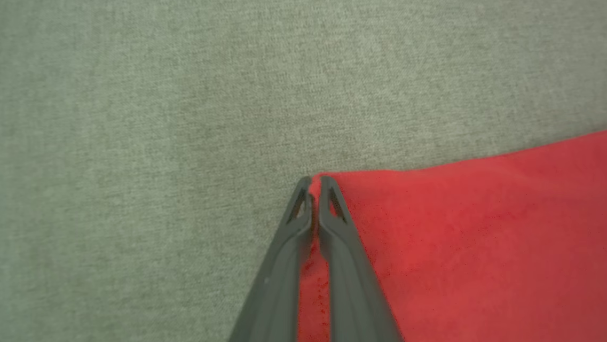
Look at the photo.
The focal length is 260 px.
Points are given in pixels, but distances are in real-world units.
d(the point at x=516, y=159, the point at x=118, y=153) - 6 inches
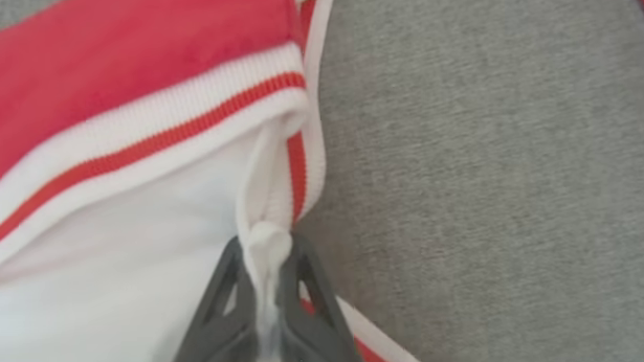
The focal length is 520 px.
d(the point at x=620, y=134, the point at x=425, y=333) - 3 inches
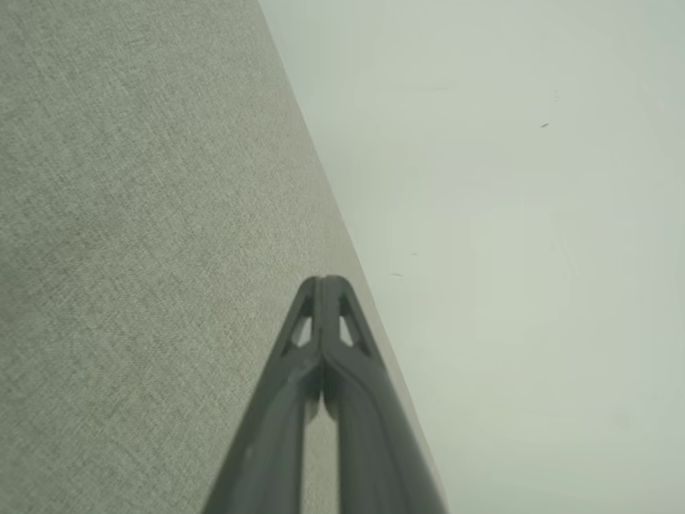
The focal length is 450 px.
d(the point at x=419, y=92, the point at x=529, y=361) - 19 inches
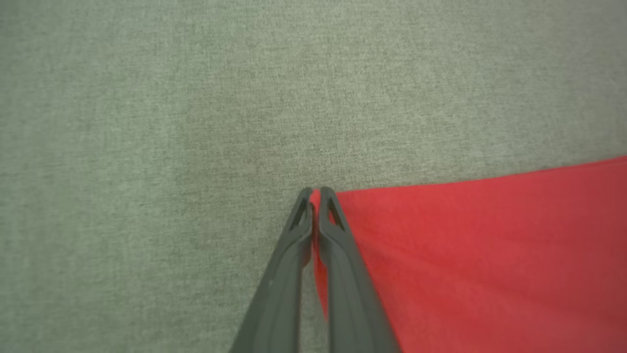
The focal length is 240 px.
d(the point at x=344, y=145, the point at x=506, y=217) - 3 inches
